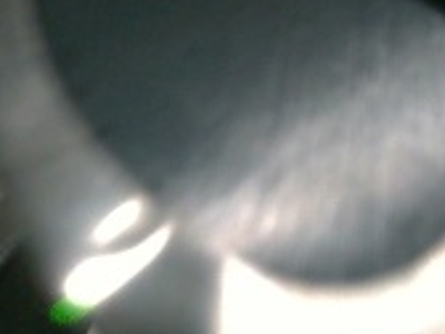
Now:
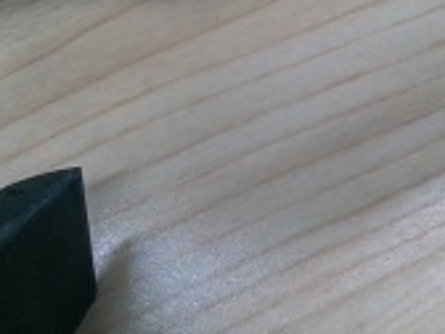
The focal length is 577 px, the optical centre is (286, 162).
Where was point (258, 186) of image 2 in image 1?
out of view
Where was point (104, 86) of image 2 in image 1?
out of view
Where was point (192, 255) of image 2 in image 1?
out of view
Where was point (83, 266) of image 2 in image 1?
on the gripper
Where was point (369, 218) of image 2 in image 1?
out of view
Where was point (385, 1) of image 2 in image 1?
out of view
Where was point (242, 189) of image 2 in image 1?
out of view
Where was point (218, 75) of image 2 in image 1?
out of view
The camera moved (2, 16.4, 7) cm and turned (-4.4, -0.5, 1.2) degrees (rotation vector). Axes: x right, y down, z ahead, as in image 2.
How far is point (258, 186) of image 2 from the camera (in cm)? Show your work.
Match in image 1: out of view, so can't triangulate
Estimated depth ≈ 9.6 cm
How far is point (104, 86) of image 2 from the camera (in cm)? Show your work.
Match in image 1: out of view, so can't triangulate
Estimated depth ≈ 10.5 cm
